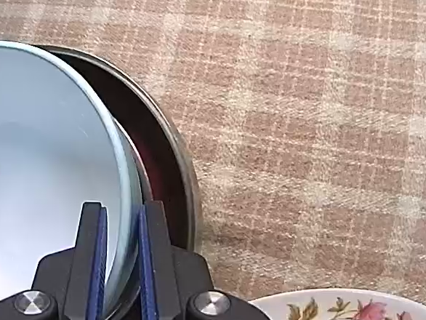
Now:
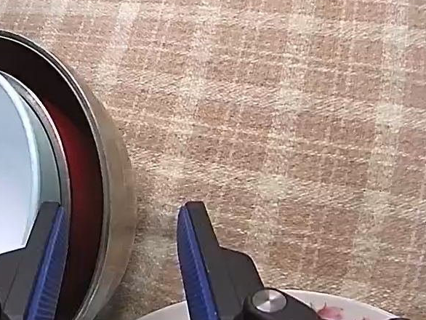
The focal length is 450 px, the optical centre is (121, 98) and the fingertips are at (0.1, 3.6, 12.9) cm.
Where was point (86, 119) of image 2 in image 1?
[158, 123]
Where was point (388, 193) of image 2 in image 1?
[420, 199]
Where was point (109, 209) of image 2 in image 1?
[192, 222]
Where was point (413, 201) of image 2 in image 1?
out of view
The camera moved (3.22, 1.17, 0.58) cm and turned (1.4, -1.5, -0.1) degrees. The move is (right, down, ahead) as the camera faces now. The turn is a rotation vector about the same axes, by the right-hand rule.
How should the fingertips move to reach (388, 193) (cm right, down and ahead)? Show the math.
In image 1: (420, 199)
Lens distortion: too large to triangulate
Depth ≈ 16.6 cm
Right of the camera ≈ 11.5 cm
Down from the camera ≈ 4.1 cm
From the fingertips = (right, down, depth) - fingertips = (11.5, 4.1, 16.6) - (0.1, 3.6, 12.9) = (11.4, 0.5, 3.7) cm
Would closing now pinch that exact spot? no
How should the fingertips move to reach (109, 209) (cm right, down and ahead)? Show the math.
In image 1: (192, 222)
Lens distortion: small
Corrected for the turn = (192, 222) rotated by (-1.4, 1.5, 0.1) degrees = (204, 235)
Parallax in x = 204 - 109 = 95 px
Pixels from centre = 204 - 121 = 83 px
Depth = (focal length × move right - pixels from centre × move ahead) / parallax = (450 × 3.22 - 83 × 0.58) / 95 = (1449 - 48.14) / 95 = 1400.86 / 95 = 14.7 cm
Right of the camera = (x - centre x) × depth / focal length = (109 - 121) × 14.7 / 450 = -0.4 cm
Down from the camera = (y - centre y) × depth / focal length = (209 - 98) × 14.7 / 450 = 3.6 cm
From the fingertips = (right, down, depth) - fingertips = (-0.4, 3.6, 14.7) - (0.1, 3.6, 12.9) = (-0.5, 0.0, 1.8) cm
Would closing now pinch that exact spot? no
